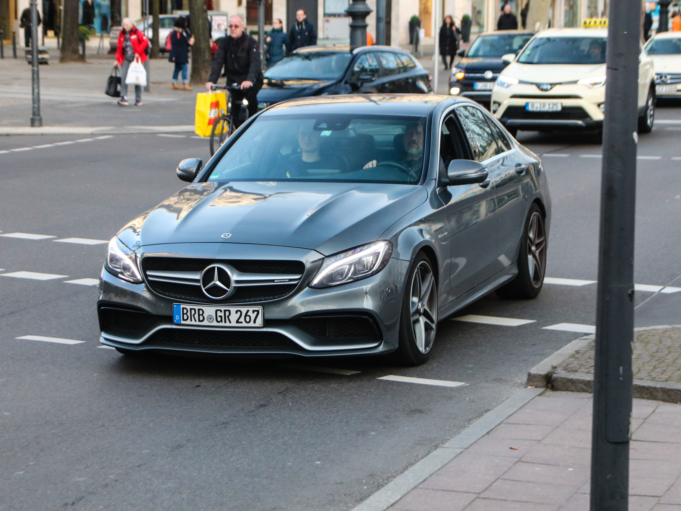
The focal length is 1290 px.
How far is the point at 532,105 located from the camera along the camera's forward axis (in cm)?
2056

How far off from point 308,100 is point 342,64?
12029mm

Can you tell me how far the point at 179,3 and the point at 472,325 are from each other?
57068 mm

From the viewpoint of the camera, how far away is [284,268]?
22.4 ft

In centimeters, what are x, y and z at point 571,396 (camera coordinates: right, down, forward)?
(116, 71, 650)

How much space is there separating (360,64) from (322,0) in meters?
24.0

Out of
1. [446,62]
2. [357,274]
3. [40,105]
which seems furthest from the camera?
[446,62]

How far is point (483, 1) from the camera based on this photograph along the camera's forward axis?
7023 centimetres

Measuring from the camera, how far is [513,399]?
21.2 ft

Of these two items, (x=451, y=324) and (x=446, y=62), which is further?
(x=446, y=62)

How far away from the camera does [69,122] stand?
24.7 m

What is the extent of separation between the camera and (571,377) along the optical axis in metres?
6.59

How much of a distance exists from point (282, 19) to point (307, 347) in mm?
61230

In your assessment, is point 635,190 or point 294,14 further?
point 294,14

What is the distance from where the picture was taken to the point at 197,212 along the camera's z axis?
291 inches

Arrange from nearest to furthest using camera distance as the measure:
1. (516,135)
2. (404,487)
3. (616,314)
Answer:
(616,314) → (404,487) → (516,135)

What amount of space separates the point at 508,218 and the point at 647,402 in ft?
8.64

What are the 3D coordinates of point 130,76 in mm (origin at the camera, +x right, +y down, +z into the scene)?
(-4670, -3980, 28578)

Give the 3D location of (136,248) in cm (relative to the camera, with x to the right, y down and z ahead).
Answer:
(-113, -4, 711)

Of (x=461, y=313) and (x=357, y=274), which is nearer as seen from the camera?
(x=357, y=274)

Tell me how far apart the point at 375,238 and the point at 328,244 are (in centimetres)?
28

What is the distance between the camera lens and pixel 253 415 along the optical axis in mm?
6339

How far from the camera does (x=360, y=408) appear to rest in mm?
6476
